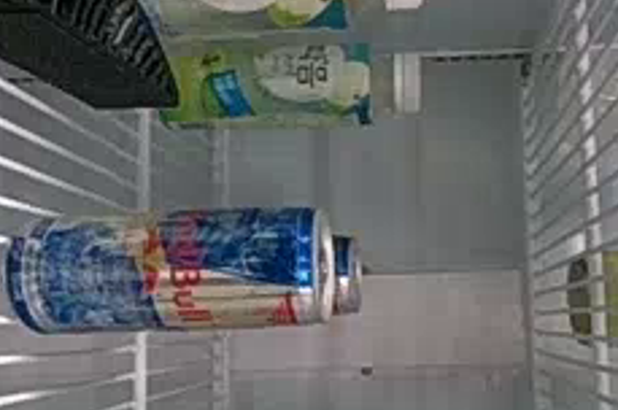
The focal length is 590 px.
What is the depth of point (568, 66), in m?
0.39
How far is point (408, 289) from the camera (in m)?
0.53
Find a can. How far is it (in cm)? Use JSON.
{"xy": [198, 268], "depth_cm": 23.5}
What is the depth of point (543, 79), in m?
0.46
